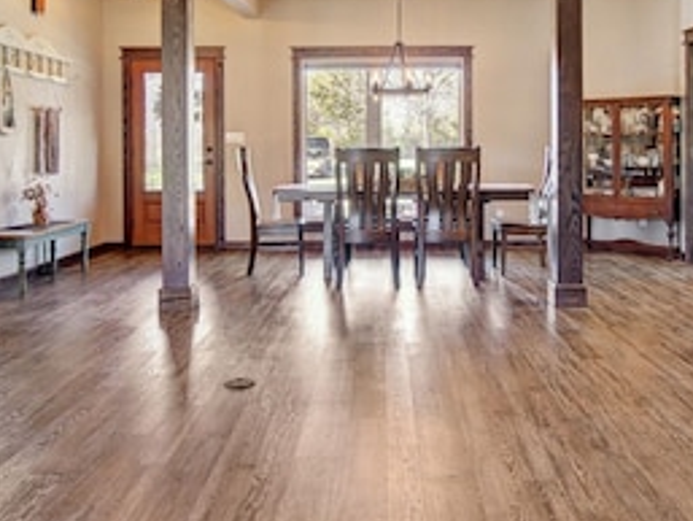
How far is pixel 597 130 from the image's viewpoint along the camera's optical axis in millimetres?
7343

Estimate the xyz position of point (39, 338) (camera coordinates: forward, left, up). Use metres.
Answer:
(4.51, 1.71, -0.41)

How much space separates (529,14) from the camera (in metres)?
7.65

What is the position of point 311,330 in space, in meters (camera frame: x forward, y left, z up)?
(4.53, 0.19, -0.37)

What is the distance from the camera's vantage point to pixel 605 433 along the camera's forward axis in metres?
2.93

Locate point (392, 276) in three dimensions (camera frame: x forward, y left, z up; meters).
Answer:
(5.91, -0.36, -0.09)

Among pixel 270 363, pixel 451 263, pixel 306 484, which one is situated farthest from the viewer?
pixel 451 263

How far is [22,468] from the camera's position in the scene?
2.74 meters

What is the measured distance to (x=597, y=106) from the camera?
7273mm

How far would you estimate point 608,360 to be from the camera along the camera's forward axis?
12.7 ft

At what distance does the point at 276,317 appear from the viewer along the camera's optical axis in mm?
4908

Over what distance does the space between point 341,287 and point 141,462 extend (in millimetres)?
3135

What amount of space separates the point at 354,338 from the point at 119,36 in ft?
16.7

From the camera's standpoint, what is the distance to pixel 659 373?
365 cm

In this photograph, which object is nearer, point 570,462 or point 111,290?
point 570,462

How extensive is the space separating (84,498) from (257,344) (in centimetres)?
181

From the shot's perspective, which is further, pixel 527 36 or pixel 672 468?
pixel 527 36

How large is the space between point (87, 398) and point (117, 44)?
5.42 metres

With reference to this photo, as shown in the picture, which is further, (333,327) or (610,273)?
(610,273)

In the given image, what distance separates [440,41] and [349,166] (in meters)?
2.95

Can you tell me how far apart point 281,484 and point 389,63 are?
19.6 feet

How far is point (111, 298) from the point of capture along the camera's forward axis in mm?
5663

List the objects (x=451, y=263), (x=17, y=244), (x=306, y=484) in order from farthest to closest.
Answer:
(x=451, y=263) > (x=17, y=244) > (x=306, y=484)
